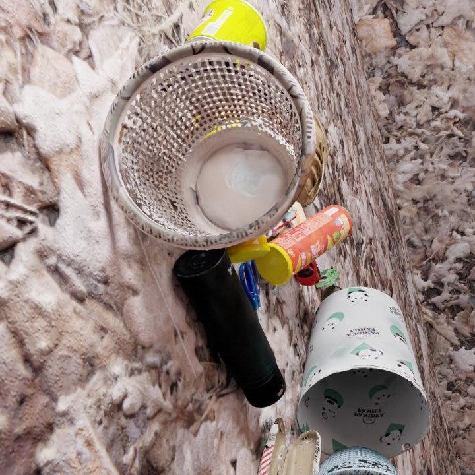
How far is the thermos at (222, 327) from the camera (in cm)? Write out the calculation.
Opposite edges: (192, 250), (271, 405)
Actual size across the line of sight ≈ 23.1 cm
Apparent size = √((271 − 192)² + (405 − 250)²) = 174 px
Focal length ≈ 610 px
Distance from the camera = focal length × actual size / apparent size = 610 × 23.1 / 174 = 81.0 cm
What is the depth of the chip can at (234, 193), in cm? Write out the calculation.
Opposite edges: (240, 140), (240, 263)
Actual size across the line of sight ≈ 17.2 cm
Apparent size = 263 − 140 = 123 px
Distance from the camera = focal length × actual size / apparent size = 610 × 17.2 / 123 = 85.3 cm
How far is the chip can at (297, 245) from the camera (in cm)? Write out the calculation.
Opposite edges: (260, 275), (352, 219)
Actual size across the line of sight ≈ 18.7 cm
Apparent size = √((352 − 260)² + (275 − 219)²) = 108 px
Distance from the camera = focal length × actual size / apparent size = 610 × 18.7 / 108 = 105.6 cm
